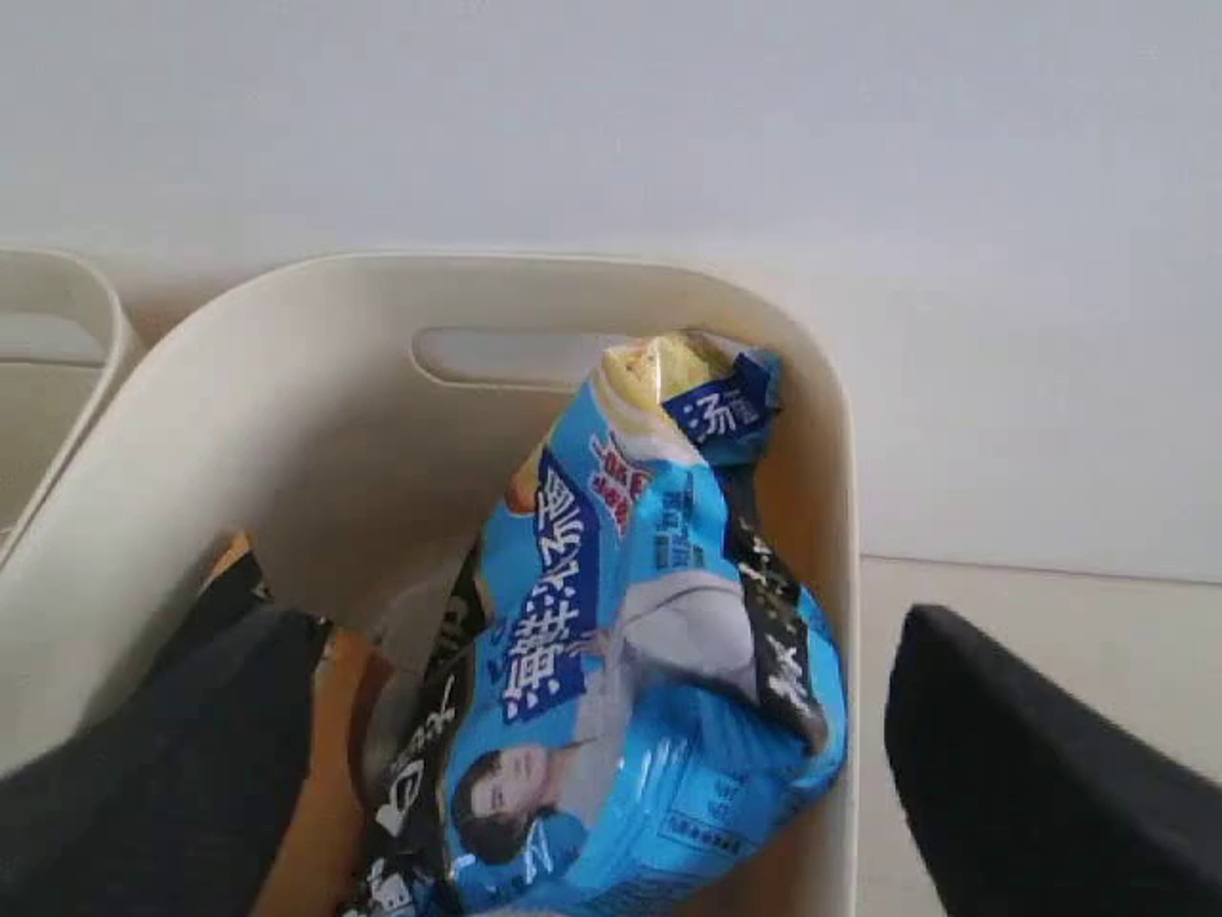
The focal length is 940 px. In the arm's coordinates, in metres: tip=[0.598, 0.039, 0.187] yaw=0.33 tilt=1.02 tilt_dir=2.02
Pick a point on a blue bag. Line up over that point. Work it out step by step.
Blue bag: pixel (631, 726)
Spot straight below the gripper: (646, 772)
Offset right in the picture ~ -0.003 m
Offset up in the picture ~ 0.007 m
Picture right, in the arm's axes = (cos(yaw), sin(yaw)) = (cos(0.33), sin(0.33)) = (0.946, 0.324)
Picture up, in the arm's axes = (-sin(yaw), cos(yaw)) = (-0.324, 0.946)
Move = offset right * picture right + offset up * picture up = -0.003 * (0.946, 0.324) + 0.007 * (-0.324, 0.946) = (-0.005, 0.006) m
Goal = tip + move = (0.598, 0.039) + (-0.005, 0.006) = (0.593, 0.045) m
Distance to move = sqrt((-0.005)**2 + 0.006**2) = 0.008 m
Already lined up (within 0.02 m)? 0.008 < 0.02, so yes
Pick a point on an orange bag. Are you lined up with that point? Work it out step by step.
Orange bag: pixel (340, 767)
Spot straight below the gripper: (646, 772)
Offset right in the picture ~ -0.084 m
Offset up in the picture ~ 0.026 m
Picture right, in the arm's axes = (cos(yaw), sin(yaw)) = (cos(0.33), sin(0.33)) = (0.946, 0.324)
Picture up, in the arm's axes = (-sin(yaw), cos(yaw)) = (-0.324, 0.946)
Move = offset right * picture right + offset up * picture up = -0.084 * (0.946, 0.324) + 0.026 * (-0.324, 0.946) = (-0.088, -0.003) m
Goal = tip + move = (0.598, 0.039) + (-0.088, -0.003) = (0.510, 0.036) m
Distance to move = sqrt((-0.088)**2 + (-0.003)**2) = 0.088 m
Lined up (within 0.02 m)? 0.088 >= 0.02, so no
